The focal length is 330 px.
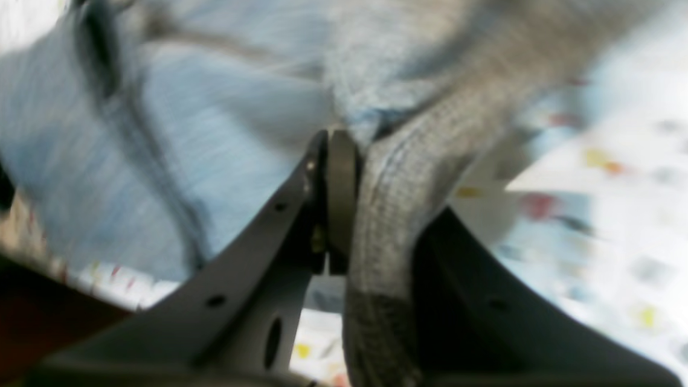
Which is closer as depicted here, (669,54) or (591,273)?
(669,54)

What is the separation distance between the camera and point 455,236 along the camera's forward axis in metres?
0.075

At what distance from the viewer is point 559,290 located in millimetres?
149

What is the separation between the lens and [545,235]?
0.146 meters

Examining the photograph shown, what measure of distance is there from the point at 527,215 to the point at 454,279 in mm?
107

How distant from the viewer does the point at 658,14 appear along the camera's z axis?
0.350 ft

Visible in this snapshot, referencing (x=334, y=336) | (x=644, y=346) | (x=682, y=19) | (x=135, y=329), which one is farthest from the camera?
(x=334, y=336)

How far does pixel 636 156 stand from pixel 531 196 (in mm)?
40

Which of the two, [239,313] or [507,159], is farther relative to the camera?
[507,159]

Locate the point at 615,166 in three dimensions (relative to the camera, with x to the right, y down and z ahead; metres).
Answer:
(0.109, -0.011, 0.128)

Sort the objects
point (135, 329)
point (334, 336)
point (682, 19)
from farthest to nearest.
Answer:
point (334, 336), point (682, 19), point (135, 329)

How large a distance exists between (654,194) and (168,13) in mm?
263

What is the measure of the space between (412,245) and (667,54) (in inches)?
4.80

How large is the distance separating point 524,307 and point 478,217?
108 millimetres

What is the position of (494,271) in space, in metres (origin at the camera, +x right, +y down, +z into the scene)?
(0.030, 0.015, 0.064)

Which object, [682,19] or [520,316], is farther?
[682,19]

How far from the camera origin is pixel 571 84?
127 millimetres

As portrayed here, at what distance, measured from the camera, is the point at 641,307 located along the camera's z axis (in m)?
0.135

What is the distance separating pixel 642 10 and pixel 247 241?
0.484 ft

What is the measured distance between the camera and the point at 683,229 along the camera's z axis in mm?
122

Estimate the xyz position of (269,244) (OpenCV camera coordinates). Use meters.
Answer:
(-0.016, 0.011, 0.072)

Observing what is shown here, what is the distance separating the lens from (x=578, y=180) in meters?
0.135

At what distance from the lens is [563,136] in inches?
5.26
